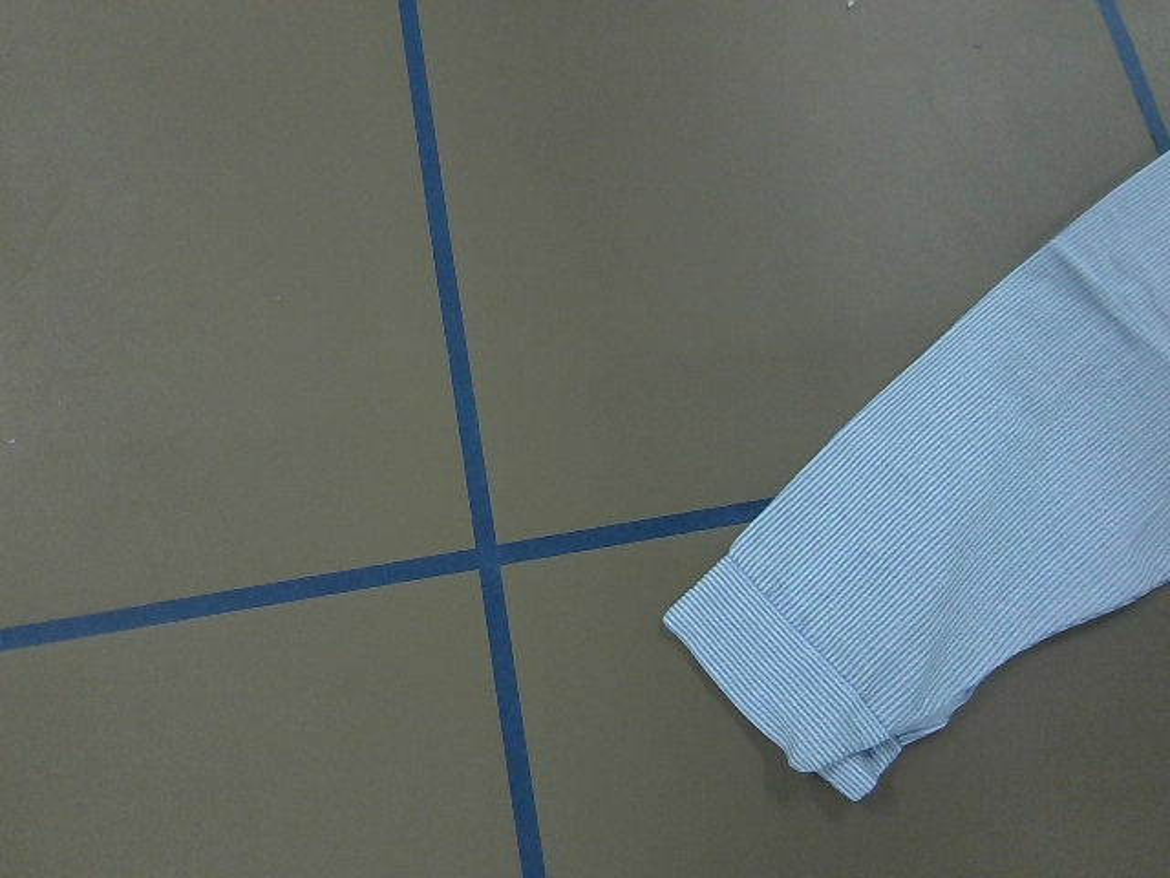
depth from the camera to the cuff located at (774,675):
38.7 centimeters
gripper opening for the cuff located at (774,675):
4.3 centimeters
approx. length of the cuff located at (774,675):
11.5 centimeters
